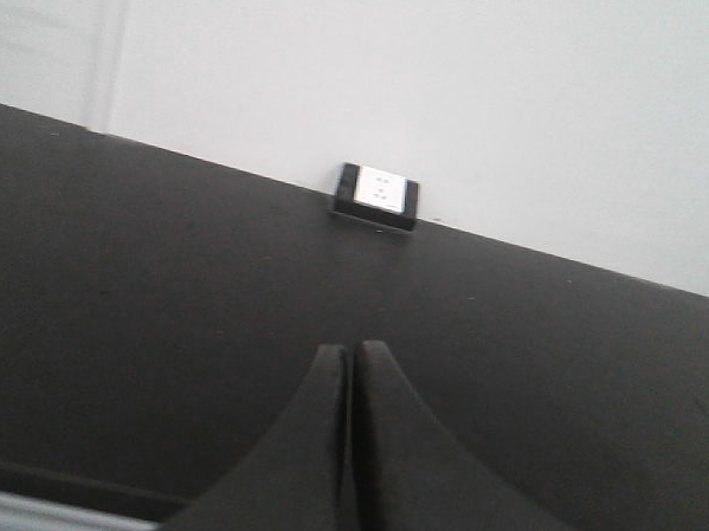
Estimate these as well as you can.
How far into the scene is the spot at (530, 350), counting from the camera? It's roughly 73.7cm from the lens.
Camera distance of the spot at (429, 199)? Depth: 108.2cm.
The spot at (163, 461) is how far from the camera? The depth is 41.3cm.
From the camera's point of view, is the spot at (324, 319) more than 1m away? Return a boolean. false
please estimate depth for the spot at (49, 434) Somewhere near 40.3cm.
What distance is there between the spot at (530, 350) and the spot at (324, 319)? I get 27.0cm.
